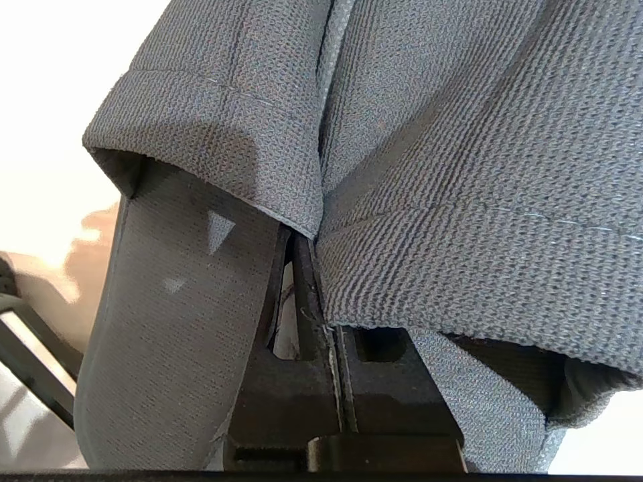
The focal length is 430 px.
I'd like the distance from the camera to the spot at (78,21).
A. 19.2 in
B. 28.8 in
A
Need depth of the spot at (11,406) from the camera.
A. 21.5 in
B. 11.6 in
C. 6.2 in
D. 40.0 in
B
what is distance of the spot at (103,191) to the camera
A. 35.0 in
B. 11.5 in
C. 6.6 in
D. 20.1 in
D
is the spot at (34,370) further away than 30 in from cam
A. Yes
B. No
B
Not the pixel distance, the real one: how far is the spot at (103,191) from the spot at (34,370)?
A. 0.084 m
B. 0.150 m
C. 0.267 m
C
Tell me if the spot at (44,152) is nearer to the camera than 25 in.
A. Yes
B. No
A
